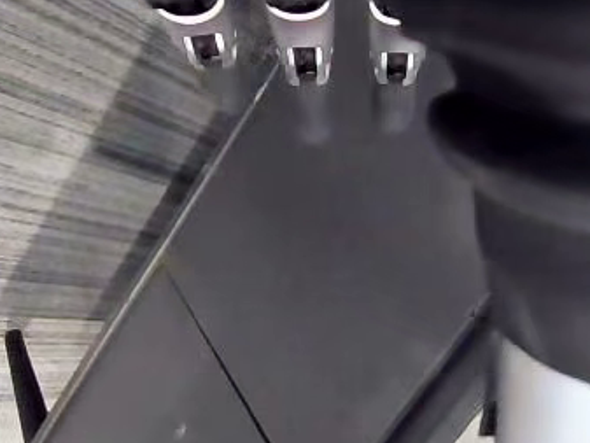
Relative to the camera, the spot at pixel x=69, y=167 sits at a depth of 76.0 centimeters.
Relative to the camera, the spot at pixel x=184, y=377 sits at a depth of 53.2 centimeters.
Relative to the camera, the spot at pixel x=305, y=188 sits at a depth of 47.1 centimeters.
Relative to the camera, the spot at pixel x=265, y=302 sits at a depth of 47.8 centimeters.
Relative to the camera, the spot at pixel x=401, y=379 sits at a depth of 37.5 centimeters.
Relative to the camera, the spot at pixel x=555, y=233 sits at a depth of 6.2 centimeters.
